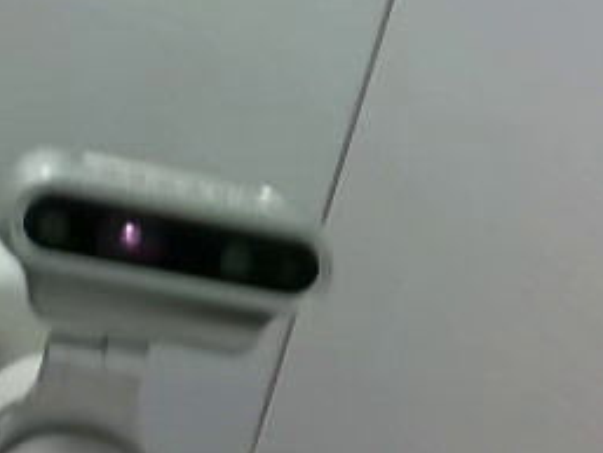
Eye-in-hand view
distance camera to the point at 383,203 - 74 cm
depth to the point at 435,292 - 74 cm
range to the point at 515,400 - 75 cm
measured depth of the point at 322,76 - 73 cm
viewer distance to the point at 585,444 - 76 cm
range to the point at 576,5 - 74 cm
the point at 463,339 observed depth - 75 cm
